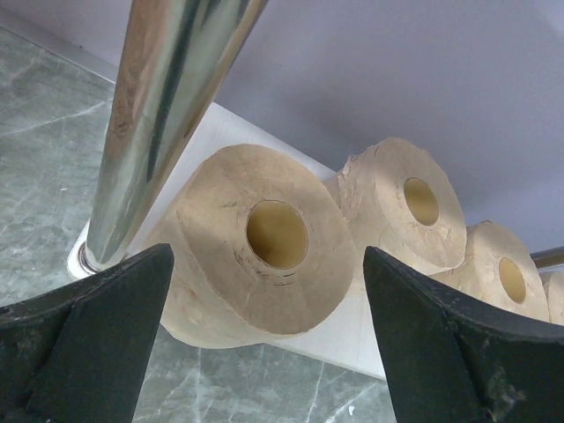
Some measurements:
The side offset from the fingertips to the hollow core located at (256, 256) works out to 1.4 centimetres to the left.
